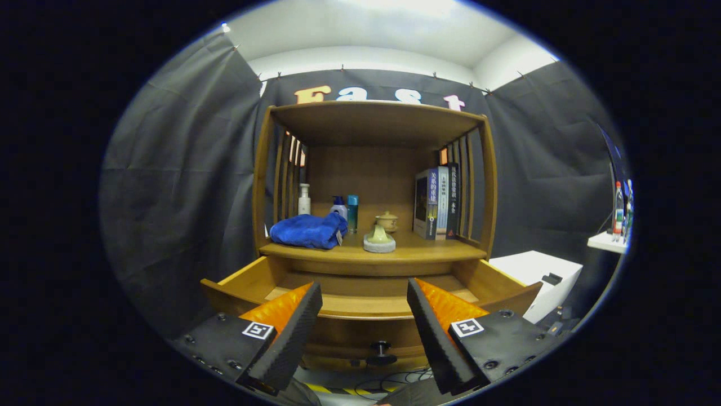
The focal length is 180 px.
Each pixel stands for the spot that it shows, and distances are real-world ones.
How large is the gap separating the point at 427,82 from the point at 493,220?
1638mm

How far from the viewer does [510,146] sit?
115.8 centimetres

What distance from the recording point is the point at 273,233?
422 millimetres

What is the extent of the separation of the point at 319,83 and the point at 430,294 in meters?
1.775

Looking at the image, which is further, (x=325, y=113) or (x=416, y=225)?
(x=416, y=225)

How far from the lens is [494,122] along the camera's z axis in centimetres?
123.7

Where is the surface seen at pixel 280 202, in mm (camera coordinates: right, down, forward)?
(-252, -28, 507)

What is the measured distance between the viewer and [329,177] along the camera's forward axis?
2.407 ft

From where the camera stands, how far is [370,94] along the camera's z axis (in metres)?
1.205

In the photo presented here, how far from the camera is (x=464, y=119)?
396mm

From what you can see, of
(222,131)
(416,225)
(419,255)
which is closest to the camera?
(419,255)

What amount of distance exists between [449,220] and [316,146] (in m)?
0.602

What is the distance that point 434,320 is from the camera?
3.17 inches

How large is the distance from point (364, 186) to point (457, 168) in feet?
1.203

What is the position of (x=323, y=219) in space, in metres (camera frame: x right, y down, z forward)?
(-0.116, 0.029, 0.502)

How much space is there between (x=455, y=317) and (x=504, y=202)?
153.4 centimetres

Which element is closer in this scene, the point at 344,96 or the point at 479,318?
the point at 479,318

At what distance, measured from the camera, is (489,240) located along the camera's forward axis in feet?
1.226

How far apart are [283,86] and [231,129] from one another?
78.0 centimetres

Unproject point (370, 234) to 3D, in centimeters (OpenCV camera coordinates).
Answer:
(1.3, 7.3, 47.4)

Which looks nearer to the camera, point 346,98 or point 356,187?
point 356,187

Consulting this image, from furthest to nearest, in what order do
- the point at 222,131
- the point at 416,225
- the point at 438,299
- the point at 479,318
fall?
the point at 222,131 → the point at 416,225 → the point at 438,299 → the point at 479,318

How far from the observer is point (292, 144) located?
1.859 feet
